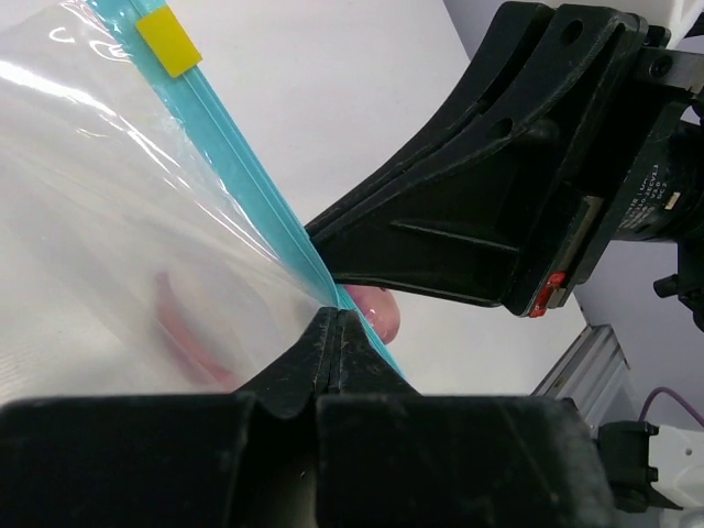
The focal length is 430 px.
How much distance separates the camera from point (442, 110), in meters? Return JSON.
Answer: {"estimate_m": 0.158}
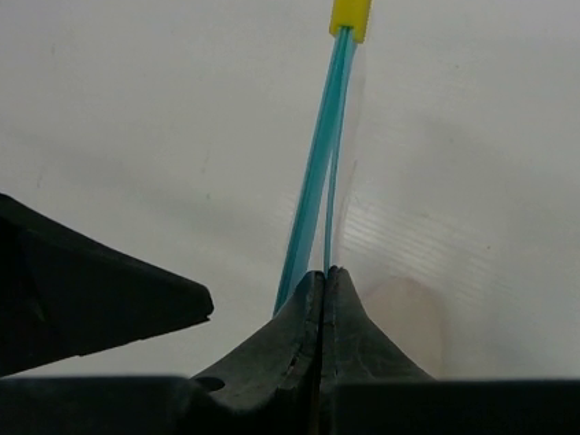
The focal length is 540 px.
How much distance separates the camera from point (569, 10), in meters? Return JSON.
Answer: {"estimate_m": 0.321}
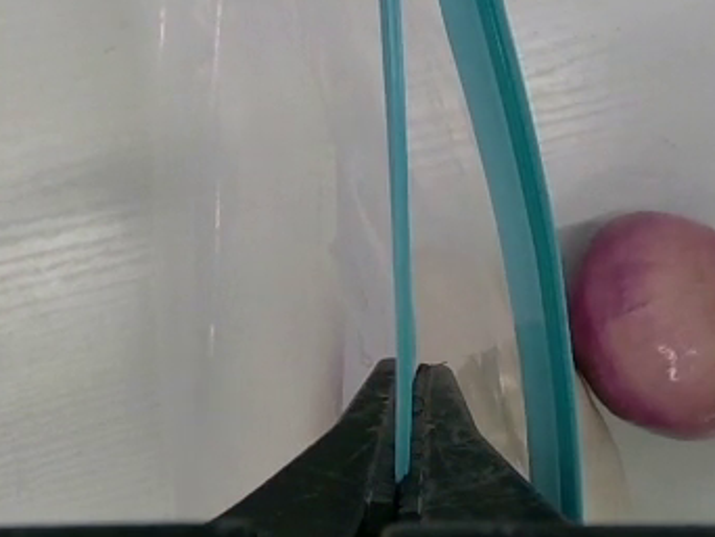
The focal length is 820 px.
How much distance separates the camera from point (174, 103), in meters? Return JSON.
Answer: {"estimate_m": 0.260}
